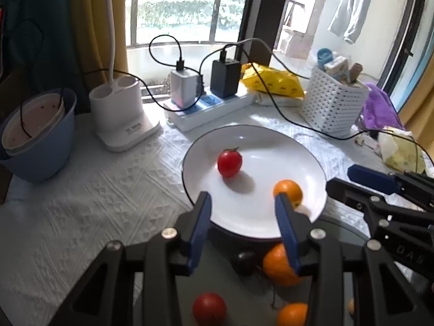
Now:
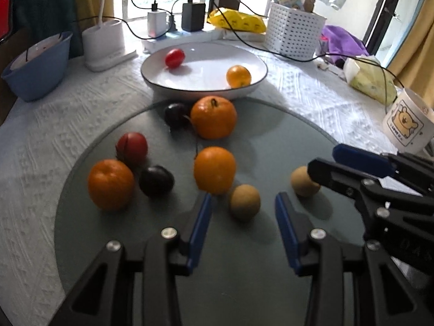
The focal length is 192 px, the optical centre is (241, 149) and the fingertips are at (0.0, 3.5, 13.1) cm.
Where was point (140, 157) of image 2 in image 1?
[222, 319]
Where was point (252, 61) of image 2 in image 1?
[302, 157]
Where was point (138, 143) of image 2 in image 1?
[218, 308]
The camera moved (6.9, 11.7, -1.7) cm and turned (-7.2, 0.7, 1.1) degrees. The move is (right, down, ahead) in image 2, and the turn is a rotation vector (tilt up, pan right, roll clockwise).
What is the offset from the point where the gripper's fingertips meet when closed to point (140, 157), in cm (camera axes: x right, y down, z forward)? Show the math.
Match in image 1: (222, 319)
Lens distortion: too large to triangulate
Depth by eye ≈ 14.6 cm
Right of the camera ≈ -8.4 cm
Down from the camera ≈ 0.7 cm
Offset = (right, down, depth) - fingertips = (-8.4, 0.7, 14.6) - (0.0, 3.5, 13.1) = (-8.4, -2.8, 1.5) cm
Would closing now pinch that exact spot? no
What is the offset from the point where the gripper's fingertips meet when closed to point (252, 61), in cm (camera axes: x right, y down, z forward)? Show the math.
Match in image 1: (302, 157)
Lens distortion: too large to triangulate
Depth by eye ≈ 28.2 cm
Right of the camera ≈ 1.8 cm
Down from the camera ≈ -14.0 cm
Offset = (right, down, depth) - fingertips = (1.8, -14.0, 28.2) - (0.0, 3.5, 13.1) = (1.8, -17.5, 15.1) cm
Would closing now pinch that exact spot? no
